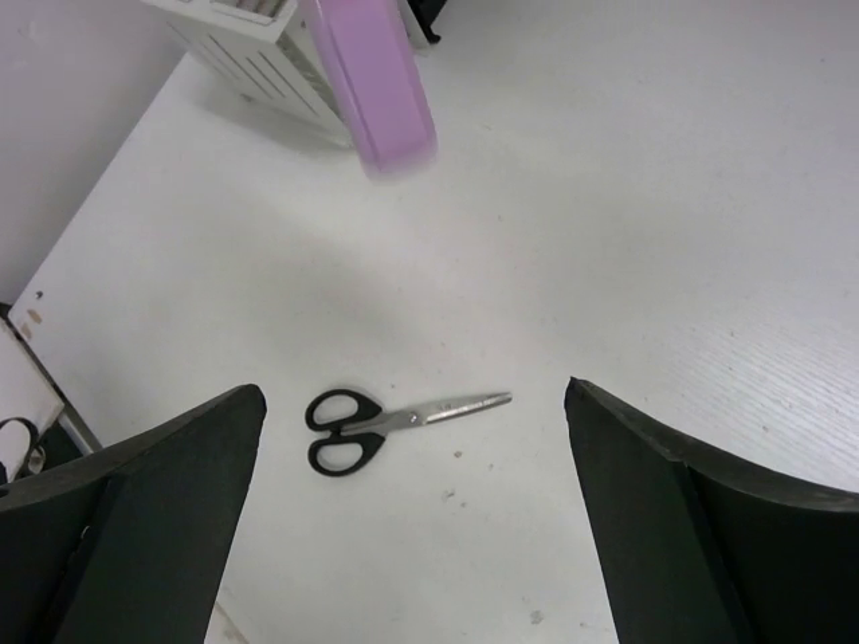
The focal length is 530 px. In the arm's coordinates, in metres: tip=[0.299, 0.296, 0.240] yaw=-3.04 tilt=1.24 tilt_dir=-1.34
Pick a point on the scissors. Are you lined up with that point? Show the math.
Scissors: at (389, 423)
Where the gripper would land if lowered straight down: (550, 460)
Offset right in the image ≈ -0.112 m
Offset up in the image ≈ 0.032 m
Image right, in the arm's axes = (cos(yaw), sin(yaw)) = (cos(-3.04), sin(-3.04)) = (-0.995, -0.101)
Image up, in the arm's axes = (-sin(yaw), cos(yaw)) = (0.101, -0.995)
Move = offset right · image right + offset up · image up = -0.112 · (-0.995, -0.101) + 0.032 · (0.101, -0.995) = (0.115, -0.021) m
New position = tip + move = (0.299, 0.296) + (0.115, -0.021) = (0.414, 0.275) m
Distance to move = √(0.115² + (-0.021)²) = 0.117 m
Lined up (within 0.02 m)? 0.117 ≥ 0.02, so no
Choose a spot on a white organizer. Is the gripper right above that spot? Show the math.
White organizer: at (255, 54)
Where the gripper would land if lowered straight down: (550, 460)
Offset right in the image ≈ -0.167 m
Offset up in the image ≈ 0.285 m
Image right, in the arm's axes = (cos(yaw), sin(yaw)) = (cos(-3.04), sin(-3.04)) = (-0.995, -0.101)
Image up, in the arm's axes = (-sin(yaw), cos(yaw)) = (0.101, -0.995)
Move = offset right · image right + offset up · image up = -0.167 · (-0.995, -0.101) + 0.285 · (0.101, -0.995) = (0.195, -0.267) m
New position = tip + move = (0.299, 0.296) + (0.195, -0.267) = (0.494, 0.029) m
Distance to move = √(0.195² + (-0.267)²) = 0.331 m
Lined up (within 0.02 m)? 0.331 ≥ 0.02, so no
